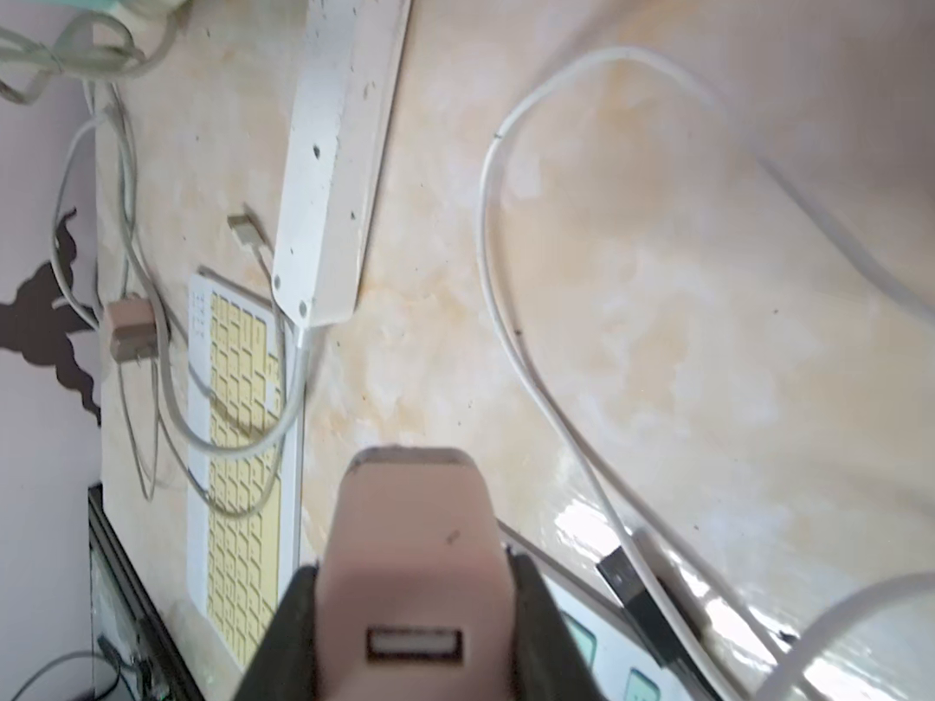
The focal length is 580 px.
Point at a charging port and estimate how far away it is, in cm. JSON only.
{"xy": [391, 642], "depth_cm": 7.4}
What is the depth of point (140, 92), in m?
0.496
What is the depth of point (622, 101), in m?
0.177
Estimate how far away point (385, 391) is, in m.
0.270
